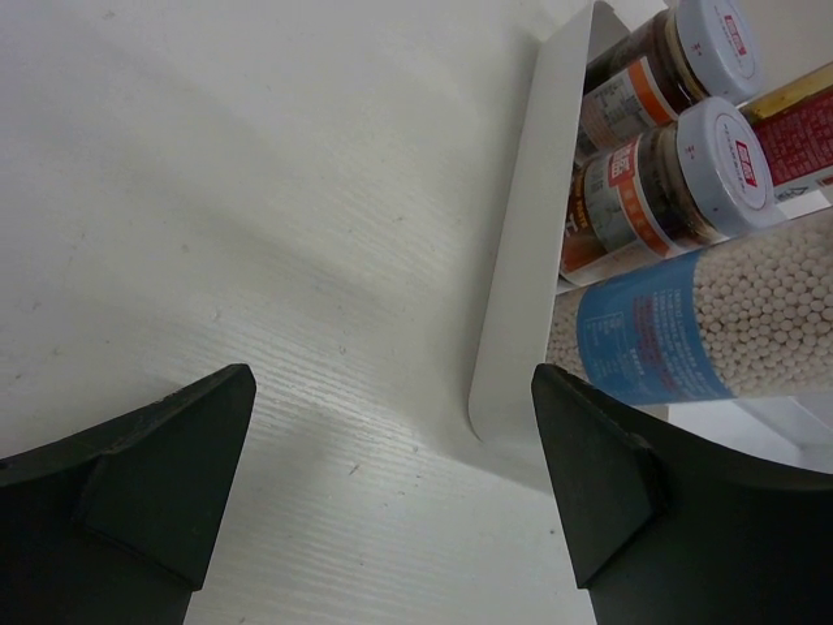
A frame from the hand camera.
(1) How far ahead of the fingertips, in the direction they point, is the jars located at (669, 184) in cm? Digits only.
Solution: 9.7
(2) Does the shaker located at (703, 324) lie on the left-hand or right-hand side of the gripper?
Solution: right
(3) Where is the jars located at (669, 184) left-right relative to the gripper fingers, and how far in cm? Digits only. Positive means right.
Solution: +11.6
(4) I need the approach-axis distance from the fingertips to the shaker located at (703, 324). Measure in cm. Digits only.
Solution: 2.7
